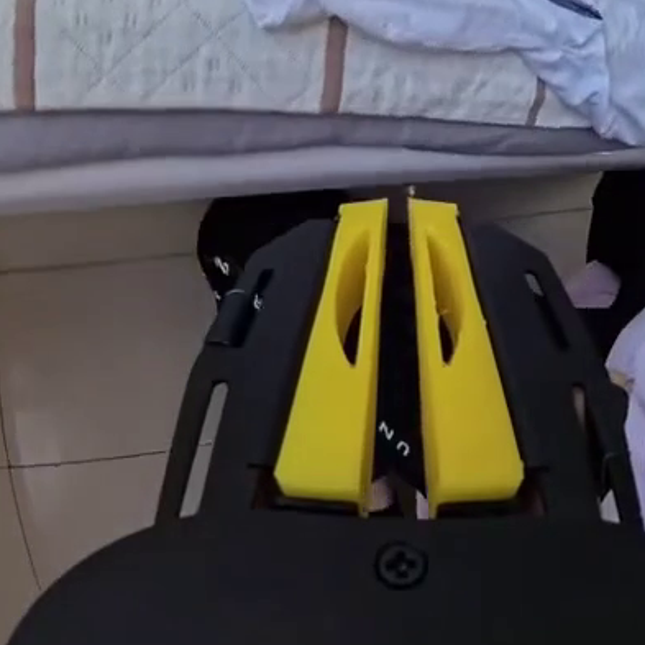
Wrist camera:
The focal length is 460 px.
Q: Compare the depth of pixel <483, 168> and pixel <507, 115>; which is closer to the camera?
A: pixel <507, 115>
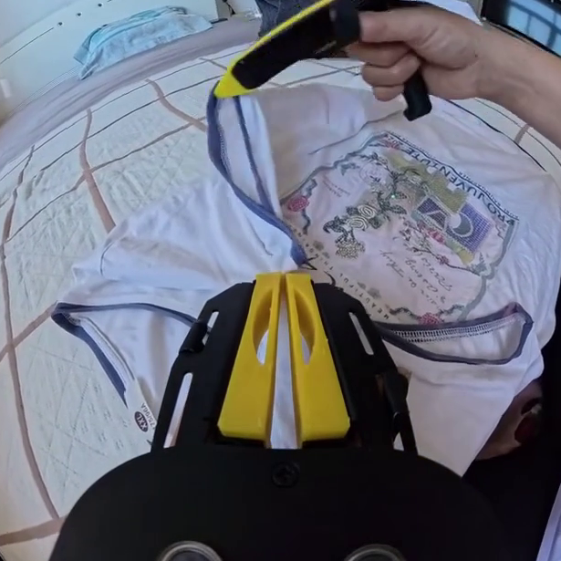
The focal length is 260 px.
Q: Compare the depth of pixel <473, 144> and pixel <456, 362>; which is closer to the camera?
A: pixel <456, 362>
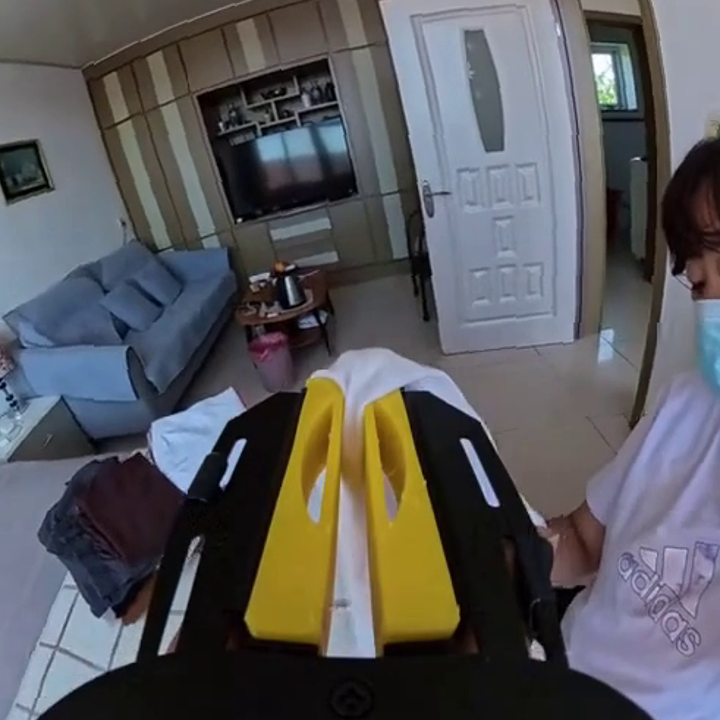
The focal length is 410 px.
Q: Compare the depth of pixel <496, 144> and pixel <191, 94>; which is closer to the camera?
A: pixel <496, 144>
